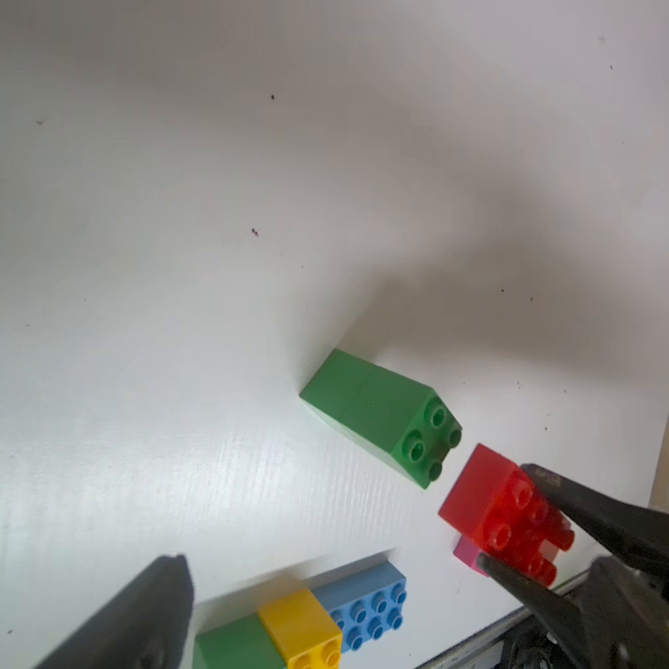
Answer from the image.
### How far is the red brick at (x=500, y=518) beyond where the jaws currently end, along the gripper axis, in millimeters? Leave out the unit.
66

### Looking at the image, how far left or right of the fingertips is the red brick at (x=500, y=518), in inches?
right 1.8

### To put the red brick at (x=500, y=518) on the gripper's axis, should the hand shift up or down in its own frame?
down

